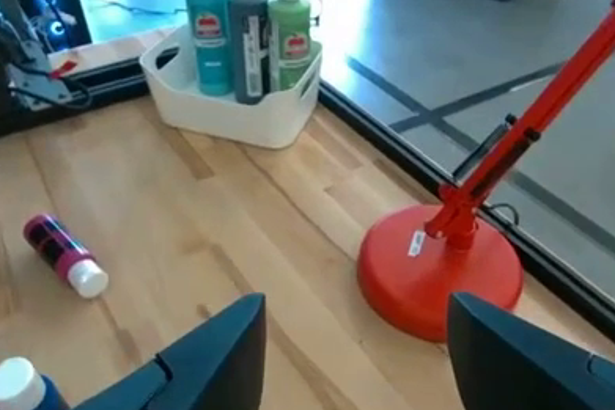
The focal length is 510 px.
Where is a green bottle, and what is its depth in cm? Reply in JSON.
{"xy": [288, 8], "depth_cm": 56.8}
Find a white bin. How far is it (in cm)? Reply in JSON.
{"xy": [265, 124], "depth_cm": 58.2}
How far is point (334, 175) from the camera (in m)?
0.579
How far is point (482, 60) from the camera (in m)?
2.563
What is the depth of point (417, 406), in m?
0.387
